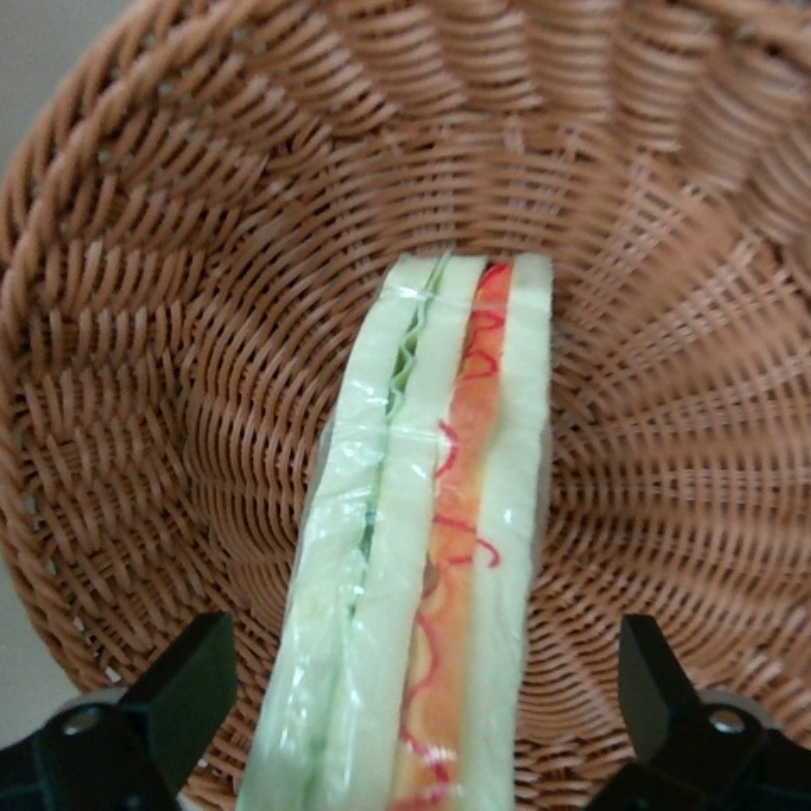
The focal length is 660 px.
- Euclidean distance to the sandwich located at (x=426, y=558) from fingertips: 4 centimeters
